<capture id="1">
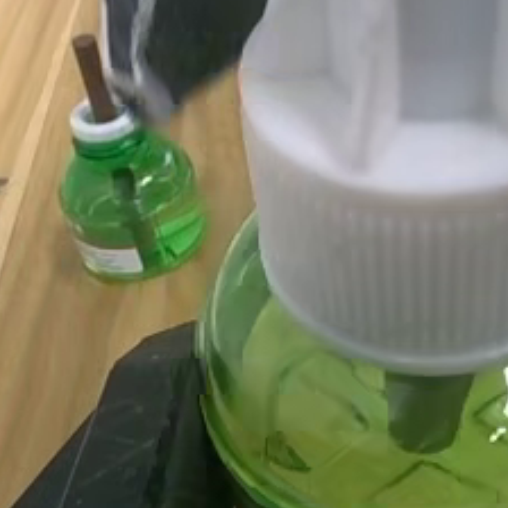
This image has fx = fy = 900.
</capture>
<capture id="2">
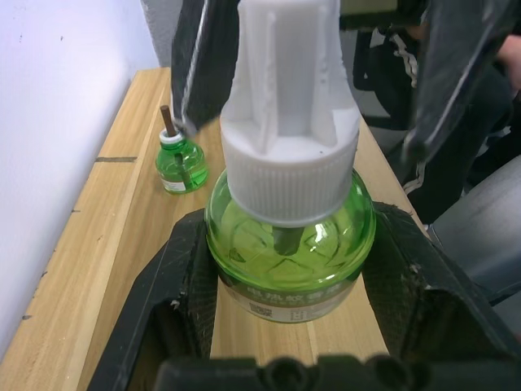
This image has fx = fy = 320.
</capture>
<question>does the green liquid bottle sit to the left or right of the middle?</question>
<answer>left</answer>
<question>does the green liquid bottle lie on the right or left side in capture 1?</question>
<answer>left</answer>
